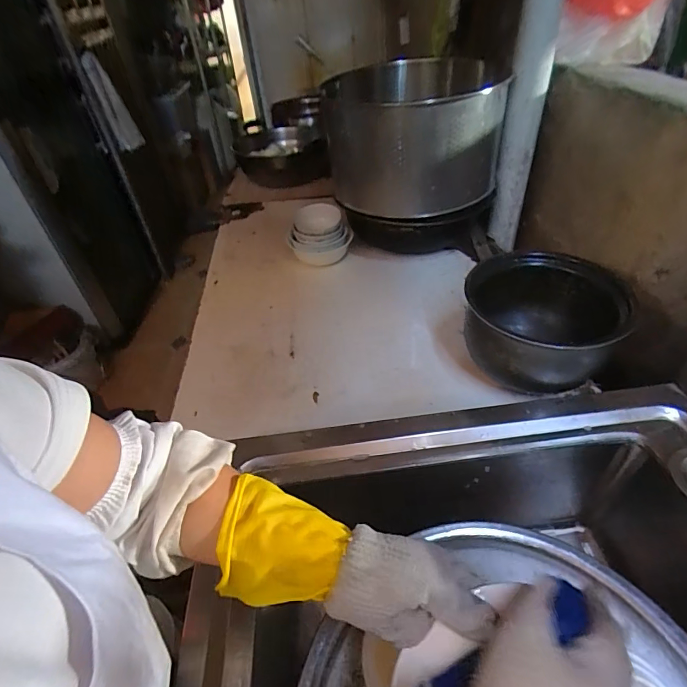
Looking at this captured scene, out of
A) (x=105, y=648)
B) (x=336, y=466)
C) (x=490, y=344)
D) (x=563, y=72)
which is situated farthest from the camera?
(x=563, y=72)

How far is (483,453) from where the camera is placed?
546mm

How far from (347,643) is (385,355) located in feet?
1.439

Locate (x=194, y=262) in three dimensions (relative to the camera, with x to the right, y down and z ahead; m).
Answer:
(-0.990, -0.536, 2.739)

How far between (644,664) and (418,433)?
0.353 meters

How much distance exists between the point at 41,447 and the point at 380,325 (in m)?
0.660

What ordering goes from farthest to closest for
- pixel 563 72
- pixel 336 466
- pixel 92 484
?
pixel 563 72
pixel 336 466
pixel 92 484

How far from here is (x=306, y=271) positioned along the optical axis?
3.338 feet

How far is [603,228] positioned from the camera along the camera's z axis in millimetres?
797

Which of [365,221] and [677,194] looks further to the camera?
[365,221]

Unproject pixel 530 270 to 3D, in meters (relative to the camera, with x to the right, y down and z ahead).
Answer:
(0.308, -0.120, 0.679)

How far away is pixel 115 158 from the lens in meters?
2.028

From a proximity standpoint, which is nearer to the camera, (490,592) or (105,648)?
(105,648)

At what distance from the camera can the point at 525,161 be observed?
0.941 m

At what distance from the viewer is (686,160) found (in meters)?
0.600

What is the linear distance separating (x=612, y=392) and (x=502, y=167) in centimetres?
61.4

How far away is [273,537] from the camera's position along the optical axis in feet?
1.087

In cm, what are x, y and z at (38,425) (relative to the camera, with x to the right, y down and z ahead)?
(-18.0, 4.8, 24.4)

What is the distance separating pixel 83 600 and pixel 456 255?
0.970 m

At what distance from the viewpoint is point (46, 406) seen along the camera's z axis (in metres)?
0.255

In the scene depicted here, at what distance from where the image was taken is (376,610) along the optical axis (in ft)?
1.010

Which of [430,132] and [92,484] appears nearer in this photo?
[92,484]

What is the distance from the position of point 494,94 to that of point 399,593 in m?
0.830
